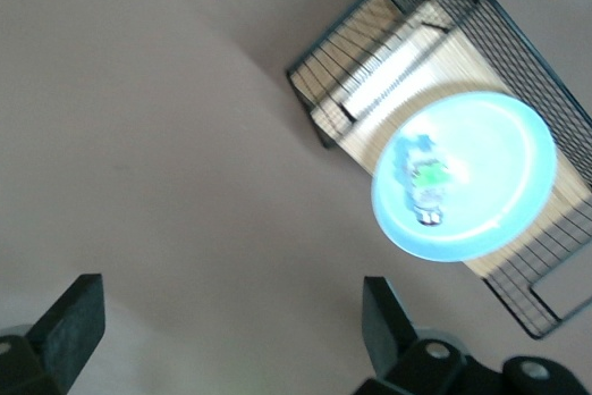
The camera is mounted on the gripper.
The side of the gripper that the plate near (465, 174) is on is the right.
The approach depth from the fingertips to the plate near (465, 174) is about 0.288 metres.
